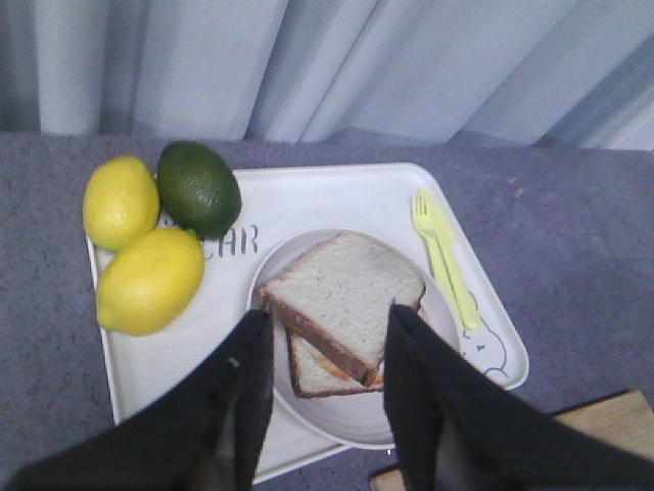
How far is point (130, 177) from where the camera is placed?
39.3 centimetres

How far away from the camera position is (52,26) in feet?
1.18

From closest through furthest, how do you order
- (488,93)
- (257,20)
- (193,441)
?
(193,441)
(257,20)
(488,93)

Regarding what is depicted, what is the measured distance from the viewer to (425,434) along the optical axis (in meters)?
0.09

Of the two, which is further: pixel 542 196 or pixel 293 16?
pixel 542 196

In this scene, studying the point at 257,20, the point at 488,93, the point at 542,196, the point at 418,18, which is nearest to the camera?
the point at 257,20

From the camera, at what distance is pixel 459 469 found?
7.1 cm

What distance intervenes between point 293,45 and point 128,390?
31.5cm

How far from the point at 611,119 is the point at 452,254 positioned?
0.40 metres

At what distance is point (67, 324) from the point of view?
36.9 cm

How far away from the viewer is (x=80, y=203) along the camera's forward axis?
0.42m

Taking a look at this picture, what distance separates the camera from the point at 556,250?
0.63 metres

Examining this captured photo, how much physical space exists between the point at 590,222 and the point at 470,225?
0.21 metres

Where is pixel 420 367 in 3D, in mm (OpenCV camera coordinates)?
(17, 26, 90)

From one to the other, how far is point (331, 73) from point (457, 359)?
424 millimetres

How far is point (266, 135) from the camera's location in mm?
546

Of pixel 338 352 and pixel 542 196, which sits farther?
pixel 542 196

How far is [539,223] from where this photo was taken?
0.65 metres

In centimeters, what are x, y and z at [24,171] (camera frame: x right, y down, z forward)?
(-25.4, -4.3, 42.3)

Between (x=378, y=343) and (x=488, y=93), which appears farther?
(x=488, y=93)

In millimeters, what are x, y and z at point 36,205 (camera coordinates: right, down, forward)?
(-237, -14, 411)

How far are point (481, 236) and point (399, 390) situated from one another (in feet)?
1.70

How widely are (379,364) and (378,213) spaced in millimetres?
213
